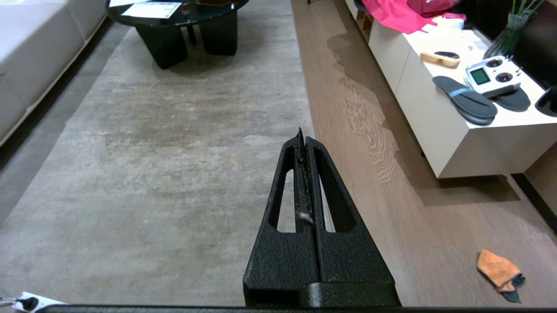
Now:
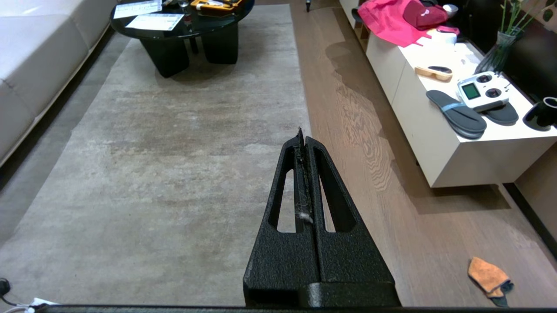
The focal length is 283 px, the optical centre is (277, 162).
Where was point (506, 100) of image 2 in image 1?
[518, 84]
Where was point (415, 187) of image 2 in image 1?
[420, 179]
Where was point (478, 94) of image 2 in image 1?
[487, 79]
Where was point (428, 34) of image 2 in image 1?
[433, 21]
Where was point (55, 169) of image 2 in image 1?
[48, 161]
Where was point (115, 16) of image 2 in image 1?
[110, 5]
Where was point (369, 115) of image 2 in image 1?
[372, 106]
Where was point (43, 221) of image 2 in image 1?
[34, 214]
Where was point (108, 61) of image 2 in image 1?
[105, 52]
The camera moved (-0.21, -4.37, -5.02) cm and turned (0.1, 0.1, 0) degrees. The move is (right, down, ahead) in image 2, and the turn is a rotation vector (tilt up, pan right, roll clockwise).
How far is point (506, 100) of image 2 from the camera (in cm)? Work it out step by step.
Same point in image 1: (518, 84)
Lens distortion: small
Corrected for the turn = (518, 84) rotated by (-0.1, -0.1, 0) degrees = (517, 85)
Parallax in y = 85 - 100 = -15 px
Pixels from centre = 85 - 162 = -77 px
Depth = (focal length * move down - pixels from centre * move ahead) / parallax = (283 * (-4.37) - (-77) * (-5.02)) / (-15) = (-1236.71 - 386.54) / (-15) = -1623.25 / (-15) = 108.2 cm
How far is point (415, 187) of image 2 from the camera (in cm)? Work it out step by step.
Same point in image 1: (420, 179)
Lens distortion: small
Corrected for the turn = (420, 179) rotated by (-0.1, -0.1, 0) degrees = (419, 179)
Parallax in y = 179 - 187 = -8 px, too small to triangulate
Estimated depth ~ 138.8 cm
